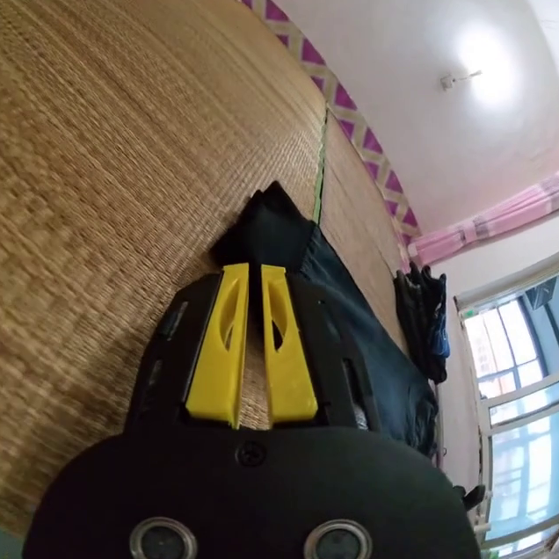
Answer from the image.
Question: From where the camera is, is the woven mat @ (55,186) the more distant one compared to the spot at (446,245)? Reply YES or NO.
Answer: NO

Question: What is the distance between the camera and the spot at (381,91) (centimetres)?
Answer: Approx. 152.8 cm

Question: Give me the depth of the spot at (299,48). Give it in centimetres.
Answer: Approx. 137.4 cm

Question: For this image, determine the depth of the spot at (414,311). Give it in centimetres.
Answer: Approx. 85.5 cm

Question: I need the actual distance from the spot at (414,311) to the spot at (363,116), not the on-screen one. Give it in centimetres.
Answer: Approx. 168.5 cm

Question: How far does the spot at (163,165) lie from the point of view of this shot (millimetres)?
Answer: Approx. 198 mm

